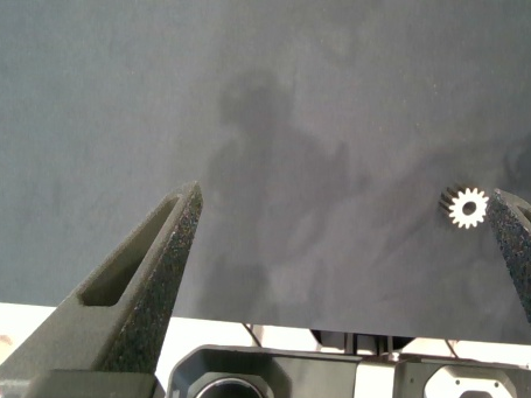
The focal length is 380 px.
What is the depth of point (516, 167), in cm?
39.3
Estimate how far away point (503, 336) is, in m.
0.455
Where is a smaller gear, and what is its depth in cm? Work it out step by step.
Location: (462, 199)
Endpoints: (459, 227), (466, 186)
Size in the image = √((466 - 459)² + (227 - 186)²) = 42 px
Real size ≈ 4.1 cm
Depth = focal length · real size / size in the image = 380 · 4.1 / 42 = 37.1 cm
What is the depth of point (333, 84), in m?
0.349
